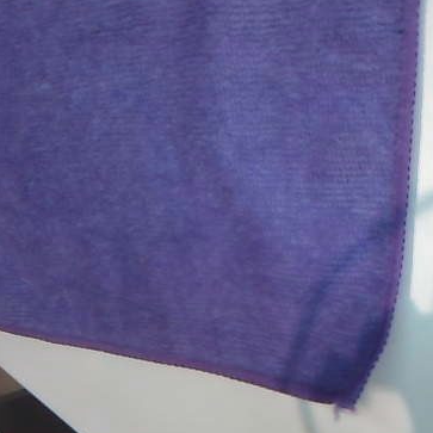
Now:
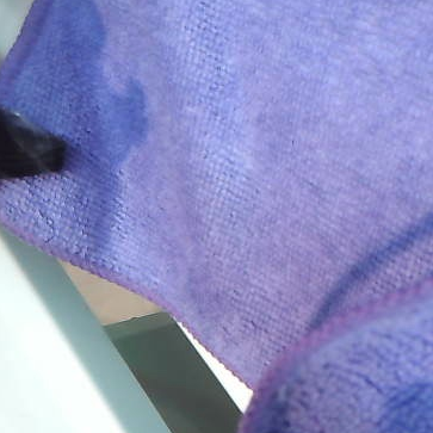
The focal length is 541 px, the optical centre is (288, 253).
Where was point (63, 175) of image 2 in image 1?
out of view
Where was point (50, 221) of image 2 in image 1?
out of view
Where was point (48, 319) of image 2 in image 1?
out of view
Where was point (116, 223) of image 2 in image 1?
out of view
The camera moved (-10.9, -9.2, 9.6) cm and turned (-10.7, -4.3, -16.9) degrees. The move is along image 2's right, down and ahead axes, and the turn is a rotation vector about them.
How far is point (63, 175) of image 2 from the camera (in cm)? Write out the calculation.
Match in image 1: out of view, so can't triangulate
Estimated depth ≈ 17.1 cm
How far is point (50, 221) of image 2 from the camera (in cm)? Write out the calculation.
Match in image 1: out of view, so can't triangulate
Estimated depth ≈ 17.7 cm
